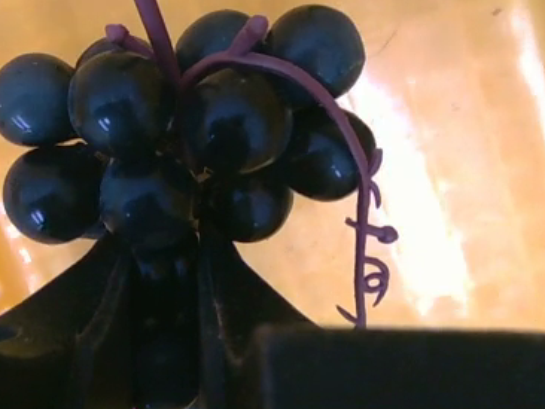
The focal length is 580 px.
The camera sees the spot at [113, 408] at a depth of 9 centimetres.
The camera sees the spot at [511, 198] at a depth of 25 centimetres.
The camera sees the spot at [93, 79] at a depth of 11 centimetres.
